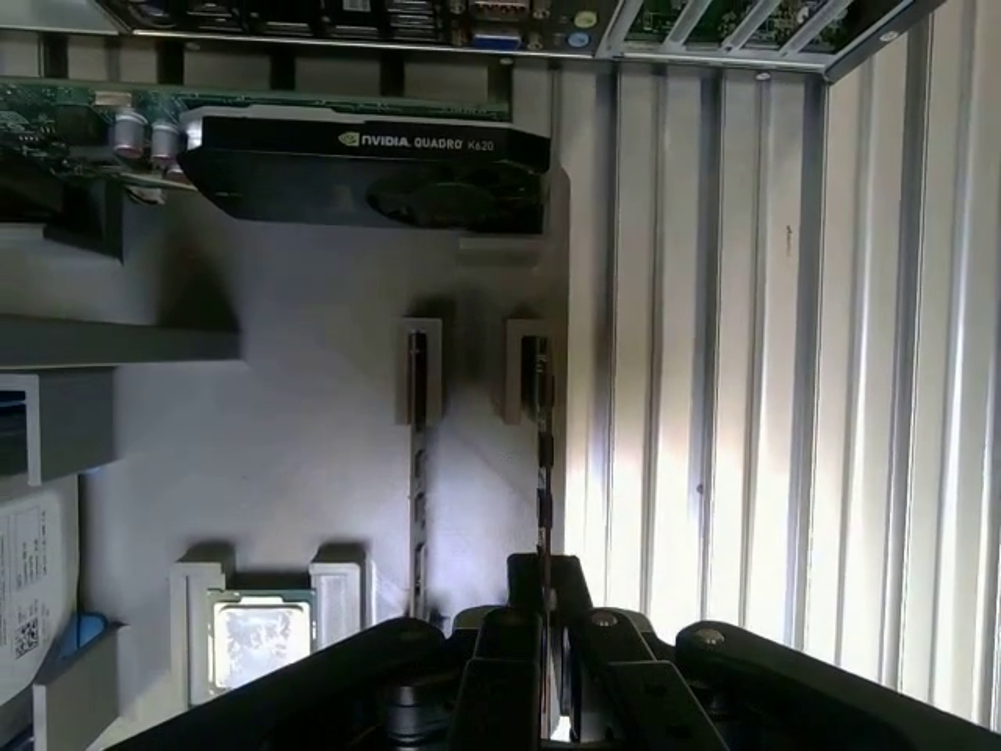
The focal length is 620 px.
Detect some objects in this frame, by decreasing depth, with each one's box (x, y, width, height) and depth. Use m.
silver CPU processor: [206, 590, 110, 106], 0.212 m
white labeled package: [0, 477, 78, 227], 0.193 m
black graphics card: [178, 106, 373, 129], 0.148 m
green circuit board: [0, 77, 510, 106], 0.146 m

